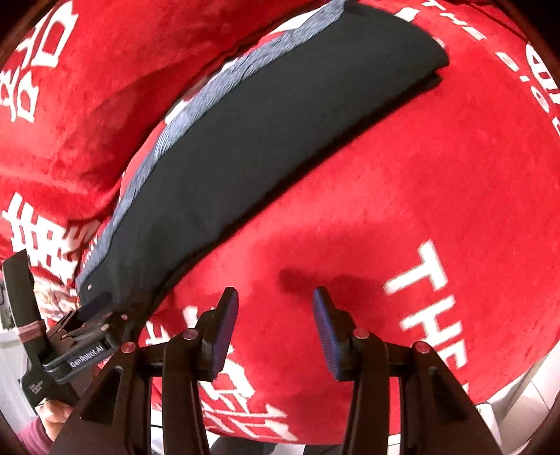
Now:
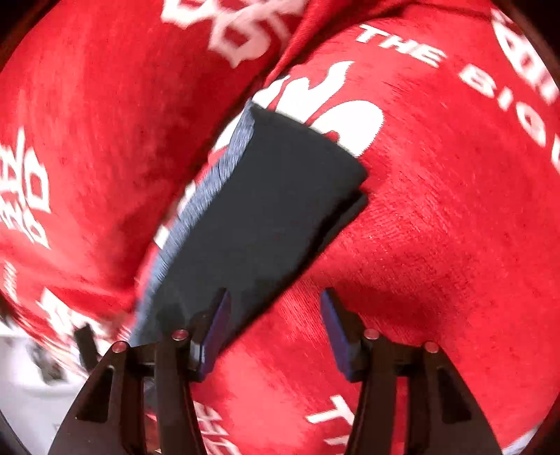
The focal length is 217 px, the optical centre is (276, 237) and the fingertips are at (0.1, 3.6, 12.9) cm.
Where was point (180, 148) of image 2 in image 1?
[242, 19]
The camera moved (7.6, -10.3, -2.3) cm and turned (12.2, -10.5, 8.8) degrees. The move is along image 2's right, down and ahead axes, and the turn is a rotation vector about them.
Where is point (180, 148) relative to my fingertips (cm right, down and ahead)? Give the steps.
Match in image 1: (242, 19)
Lens distortion: too large to triangulate
Estimated depth ≈ 23.3 cm
Right of the camera ≈ -11.8 cm
Down from the camera ≈ -11.0 cm
From the fingertips = (right, down, depth) - fingertips = (-11.8, -11.0, 23.3) - (0.1, 3.6, 12.9) = (-11.9, -14.6, 10.4) cm
Would the fingertips close on that exact spot? no
